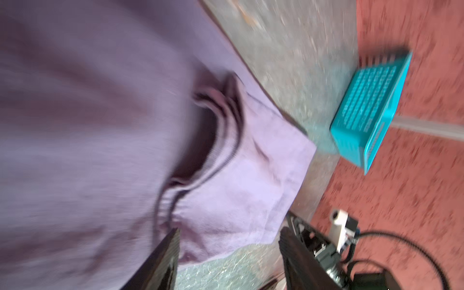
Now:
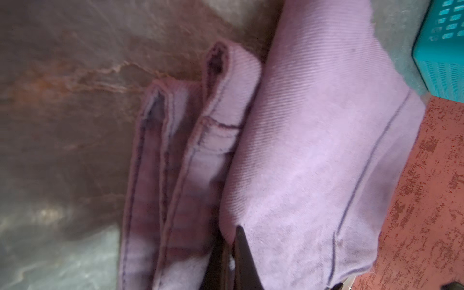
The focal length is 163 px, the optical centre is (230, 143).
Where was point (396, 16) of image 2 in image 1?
[322, 111]
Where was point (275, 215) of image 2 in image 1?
[267, 183]
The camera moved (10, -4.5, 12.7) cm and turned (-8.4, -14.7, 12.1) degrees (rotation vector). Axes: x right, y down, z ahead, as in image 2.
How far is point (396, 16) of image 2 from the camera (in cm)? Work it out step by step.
Same point in image 1: (322, 111)
Lens distortion: small, but non-square pixels can throw off triangulation
Estimated depth: about 19.5 cm
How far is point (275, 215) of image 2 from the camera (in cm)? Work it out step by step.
Same point in image 1: (267, 183)
Lens distortion: small, but non-square pixels can throw off triangulation
Estimated depth: about 11.3 cm
